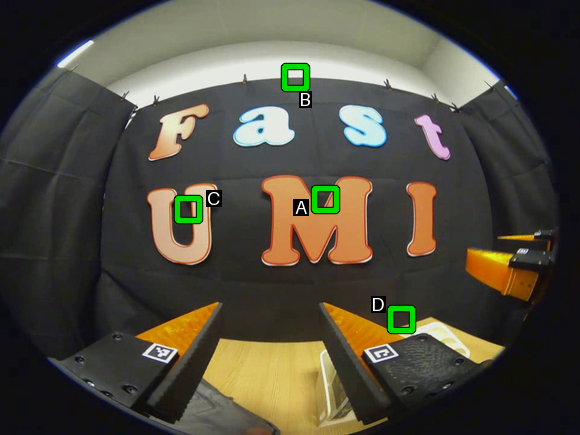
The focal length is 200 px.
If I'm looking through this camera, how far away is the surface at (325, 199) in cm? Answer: 66.1
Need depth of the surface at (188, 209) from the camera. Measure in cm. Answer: 65.9
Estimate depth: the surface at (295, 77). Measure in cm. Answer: 72.1
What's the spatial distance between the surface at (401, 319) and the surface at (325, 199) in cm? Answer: 69.5
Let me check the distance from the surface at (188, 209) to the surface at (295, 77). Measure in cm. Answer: 86.5
